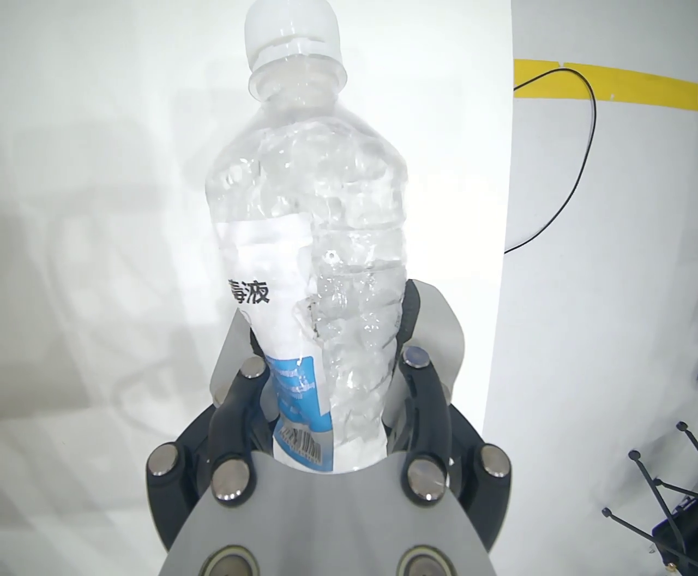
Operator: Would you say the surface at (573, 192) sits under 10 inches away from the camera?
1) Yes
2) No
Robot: 2
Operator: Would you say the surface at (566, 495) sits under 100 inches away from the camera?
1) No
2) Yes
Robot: 2
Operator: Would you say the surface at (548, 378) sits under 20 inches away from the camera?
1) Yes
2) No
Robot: 2
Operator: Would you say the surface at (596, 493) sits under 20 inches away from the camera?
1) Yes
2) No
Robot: 2
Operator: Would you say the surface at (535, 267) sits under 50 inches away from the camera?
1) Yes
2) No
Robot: 1
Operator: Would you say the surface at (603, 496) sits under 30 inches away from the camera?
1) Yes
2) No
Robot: 2
